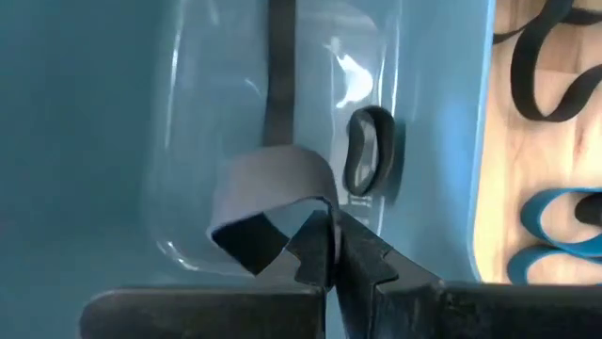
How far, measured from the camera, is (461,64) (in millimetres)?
136

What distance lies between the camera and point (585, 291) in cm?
3.5

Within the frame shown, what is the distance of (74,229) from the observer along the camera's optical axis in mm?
133

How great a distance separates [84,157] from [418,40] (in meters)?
0.190

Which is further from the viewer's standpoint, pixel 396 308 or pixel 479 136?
pixel 479 136

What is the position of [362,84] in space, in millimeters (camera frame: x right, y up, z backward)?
(37, 55, -191)

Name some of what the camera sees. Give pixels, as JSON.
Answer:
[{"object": "black band", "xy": [367, 151]}, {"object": "dark grey band", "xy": [268, 201]}]

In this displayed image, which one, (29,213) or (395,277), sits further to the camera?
(29,213)

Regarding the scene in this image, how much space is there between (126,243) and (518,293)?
0.178m

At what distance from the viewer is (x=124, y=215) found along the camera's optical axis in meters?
0.165

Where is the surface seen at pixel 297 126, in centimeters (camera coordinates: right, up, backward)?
(-0.3, 2.8, -19.1)

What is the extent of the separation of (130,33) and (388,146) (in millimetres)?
155

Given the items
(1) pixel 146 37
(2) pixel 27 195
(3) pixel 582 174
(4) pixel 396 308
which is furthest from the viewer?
(3) pixel 582 174

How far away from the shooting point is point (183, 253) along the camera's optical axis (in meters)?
0.183

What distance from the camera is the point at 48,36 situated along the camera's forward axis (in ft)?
0.386

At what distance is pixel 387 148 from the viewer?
0.587 feet

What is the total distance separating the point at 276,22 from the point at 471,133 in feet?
0.406

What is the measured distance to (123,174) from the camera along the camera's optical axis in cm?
16.4
